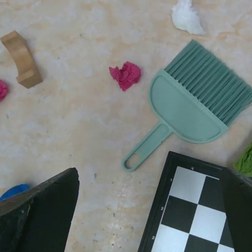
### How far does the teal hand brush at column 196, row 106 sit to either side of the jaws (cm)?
right: 5.8

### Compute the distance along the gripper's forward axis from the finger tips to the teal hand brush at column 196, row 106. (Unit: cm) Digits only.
16.3

